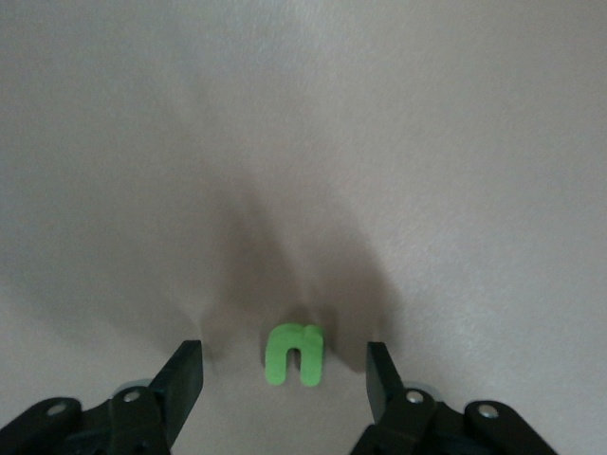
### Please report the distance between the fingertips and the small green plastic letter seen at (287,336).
Around 1 in

